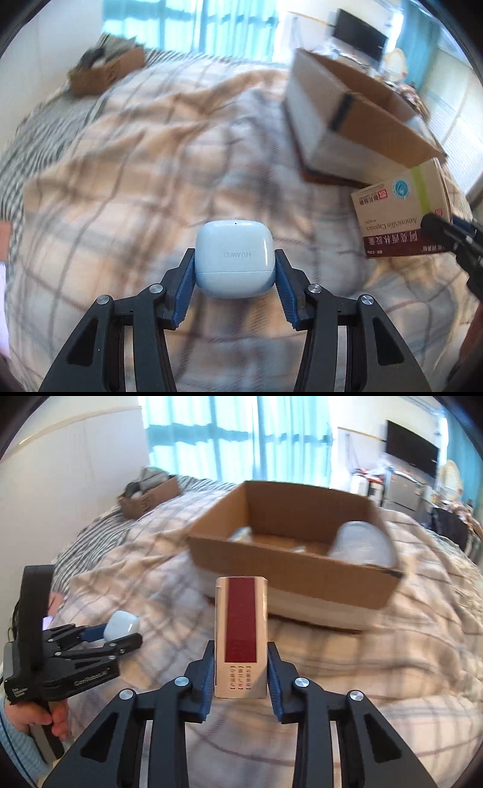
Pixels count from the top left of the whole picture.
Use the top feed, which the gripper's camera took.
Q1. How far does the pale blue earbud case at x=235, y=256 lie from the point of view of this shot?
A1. 100 mm

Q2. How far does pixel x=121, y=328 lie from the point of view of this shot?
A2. 59 mm

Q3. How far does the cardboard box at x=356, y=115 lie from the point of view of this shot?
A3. 113 mm

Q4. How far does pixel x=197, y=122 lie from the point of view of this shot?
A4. 210 mm

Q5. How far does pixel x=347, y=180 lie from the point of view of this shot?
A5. 184 mm

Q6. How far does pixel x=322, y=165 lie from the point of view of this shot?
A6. 169 mm

